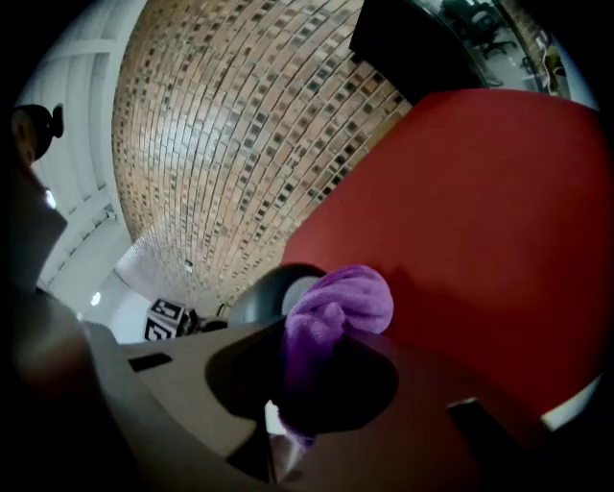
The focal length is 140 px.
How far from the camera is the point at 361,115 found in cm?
49.0

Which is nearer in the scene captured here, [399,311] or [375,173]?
[399,311]

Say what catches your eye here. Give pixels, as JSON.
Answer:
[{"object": "cloth", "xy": [331, 317]}]

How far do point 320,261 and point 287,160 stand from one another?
578mm

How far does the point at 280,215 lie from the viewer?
897 millimetres

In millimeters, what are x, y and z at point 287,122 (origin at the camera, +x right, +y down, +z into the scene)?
(-83, -548, 540)

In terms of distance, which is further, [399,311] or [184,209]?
[184,209]

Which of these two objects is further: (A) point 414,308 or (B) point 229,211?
(B) point 229,211

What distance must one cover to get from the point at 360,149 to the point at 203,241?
1.355 m

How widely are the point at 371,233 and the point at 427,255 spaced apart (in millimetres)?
109

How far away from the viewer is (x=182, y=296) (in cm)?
235.1

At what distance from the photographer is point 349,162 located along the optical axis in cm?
64.4

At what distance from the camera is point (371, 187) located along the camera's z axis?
0.301 meters

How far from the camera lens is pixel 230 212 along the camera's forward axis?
0.908 meters

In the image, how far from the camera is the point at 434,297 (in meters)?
0.110

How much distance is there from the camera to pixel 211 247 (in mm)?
1174

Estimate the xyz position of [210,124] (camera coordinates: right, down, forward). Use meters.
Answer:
(-0.486, -0.608, 0.531)

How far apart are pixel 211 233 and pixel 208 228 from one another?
6.1 cm
